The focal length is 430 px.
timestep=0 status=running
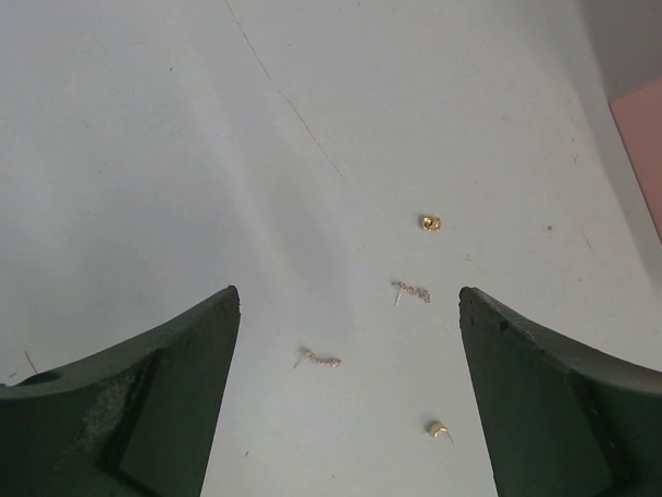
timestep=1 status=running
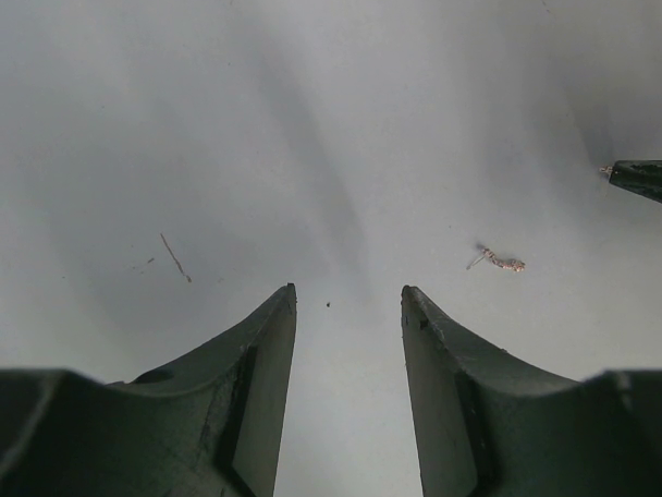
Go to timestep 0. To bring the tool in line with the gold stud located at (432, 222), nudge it right.
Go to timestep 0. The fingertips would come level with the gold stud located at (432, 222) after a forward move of 11.4 cm.
